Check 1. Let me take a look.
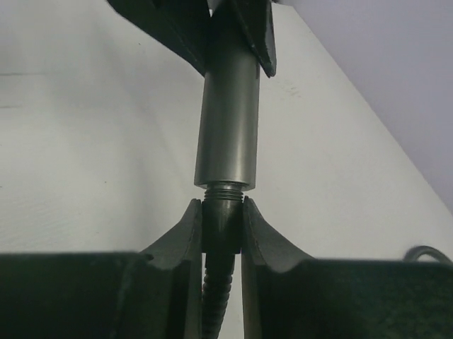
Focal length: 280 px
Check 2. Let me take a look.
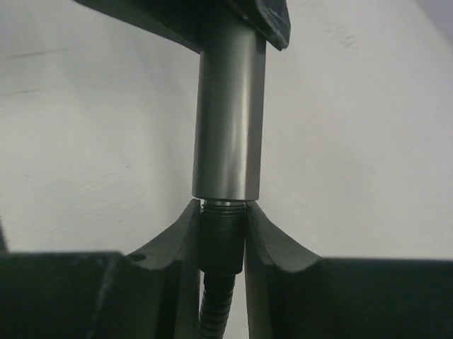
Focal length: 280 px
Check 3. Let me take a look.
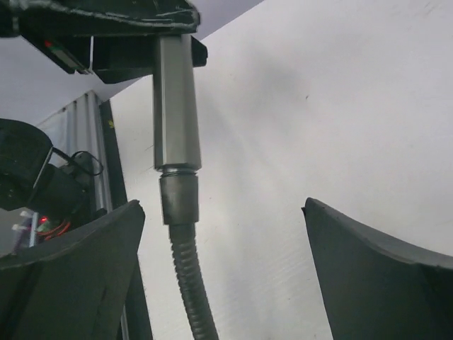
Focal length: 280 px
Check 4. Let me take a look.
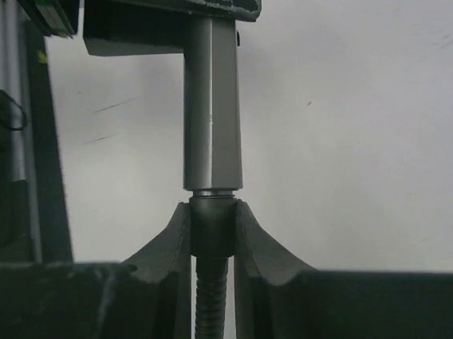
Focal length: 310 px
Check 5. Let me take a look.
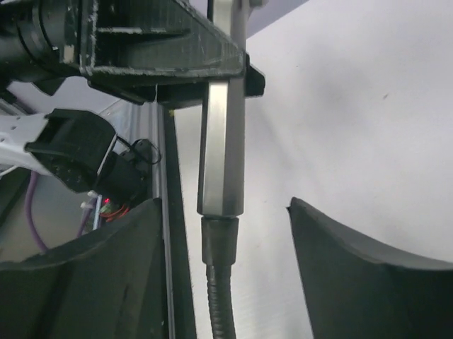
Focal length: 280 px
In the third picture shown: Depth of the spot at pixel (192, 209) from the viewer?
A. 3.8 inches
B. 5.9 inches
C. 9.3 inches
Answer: B.
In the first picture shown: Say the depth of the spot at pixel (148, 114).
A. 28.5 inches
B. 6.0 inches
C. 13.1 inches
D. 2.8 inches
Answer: C.
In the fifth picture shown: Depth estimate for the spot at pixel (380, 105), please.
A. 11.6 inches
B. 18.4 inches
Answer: A.
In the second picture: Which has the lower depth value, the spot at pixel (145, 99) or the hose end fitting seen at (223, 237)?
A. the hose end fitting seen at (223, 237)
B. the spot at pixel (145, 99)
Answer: A.
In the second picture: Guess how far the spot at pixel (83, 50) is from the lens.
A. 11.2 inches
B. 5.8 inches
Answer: A.
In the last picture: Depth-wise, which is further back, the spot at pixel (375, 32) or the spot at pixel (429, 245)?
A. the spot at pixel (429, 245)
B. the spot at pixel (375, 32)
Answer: B.
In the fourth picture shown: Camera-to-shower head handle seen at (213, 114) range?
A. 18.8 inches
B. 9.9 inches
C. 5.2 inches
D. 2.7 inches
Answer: C.
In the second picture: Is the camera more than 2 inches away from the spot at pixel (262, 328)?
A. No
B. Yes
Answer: B.
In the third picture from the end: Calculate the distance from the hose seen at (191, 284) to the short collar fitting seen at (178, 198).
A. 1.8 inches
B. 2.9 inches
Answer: A.
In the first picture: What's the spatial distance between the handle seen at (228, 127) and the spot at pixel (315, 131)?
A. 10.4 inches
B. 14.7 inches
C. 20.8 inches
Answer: B.
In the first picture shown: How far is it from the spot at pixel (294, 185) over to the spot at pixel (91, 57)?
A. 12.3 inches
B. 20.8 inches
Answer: A.
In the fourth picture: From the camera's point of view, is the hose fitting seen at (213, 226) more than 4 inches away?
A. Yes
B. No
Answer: A.
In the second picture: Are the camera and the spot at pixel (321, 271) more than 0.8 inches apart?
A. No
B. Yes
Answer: B.
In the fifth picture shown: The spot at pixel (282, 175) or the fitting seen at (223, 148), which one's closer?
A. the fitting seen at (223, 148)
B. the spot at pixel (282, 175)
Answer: A.
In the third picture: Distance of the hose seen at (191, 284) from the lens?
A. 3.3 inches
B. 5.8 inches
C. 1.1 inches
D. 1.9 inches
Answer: B.
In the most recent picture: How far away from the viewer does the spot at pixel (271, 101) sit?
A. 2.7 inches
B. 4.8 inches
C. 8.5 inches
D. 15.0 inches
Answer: D.
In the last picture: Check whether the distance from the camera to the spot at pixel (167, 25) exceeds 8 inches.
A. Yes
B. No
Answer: B.
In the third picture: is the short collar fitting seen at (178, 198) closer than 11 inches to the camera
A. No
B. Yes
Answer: B.
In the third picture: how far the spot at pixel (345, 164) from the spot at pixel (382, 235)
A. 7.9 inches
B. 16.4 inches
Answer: A.
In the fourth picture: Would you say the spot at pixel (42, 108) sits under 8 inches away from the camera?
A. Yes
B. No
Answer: B.
